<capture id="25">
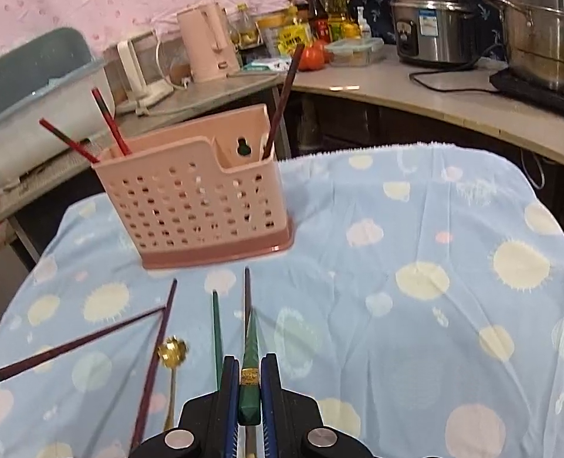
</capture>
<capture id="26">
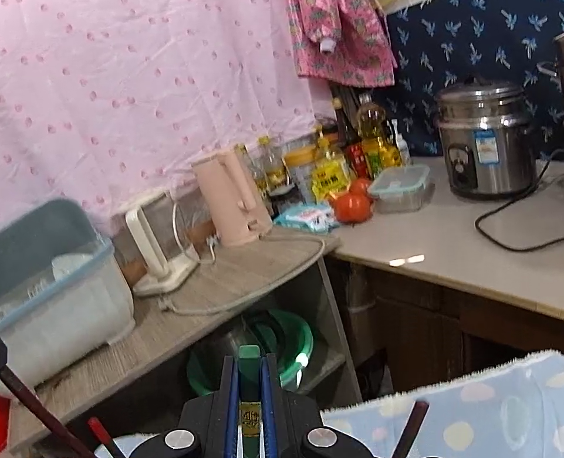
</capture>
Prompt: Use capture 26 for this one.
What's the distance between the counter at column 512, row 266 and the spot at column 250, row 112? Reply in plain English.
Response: It's about 33.7 inches.

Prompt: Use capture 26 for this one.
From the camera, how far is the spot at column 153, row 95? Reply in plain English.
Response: Around 35.4 inches.

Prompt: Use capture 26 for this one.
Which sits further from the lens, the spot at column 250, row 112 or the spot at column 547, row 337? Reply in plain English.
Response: The farther one is the spot at column 250, row 112.

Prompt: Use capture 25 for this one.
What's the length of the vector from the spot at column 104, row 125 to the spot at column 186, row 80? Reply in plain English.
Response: 15.2 inches

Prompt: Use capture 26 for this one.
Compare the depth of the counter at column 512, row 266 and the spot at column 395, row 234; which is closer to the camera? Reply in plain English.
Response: That would be the counter at column 512, row 266.

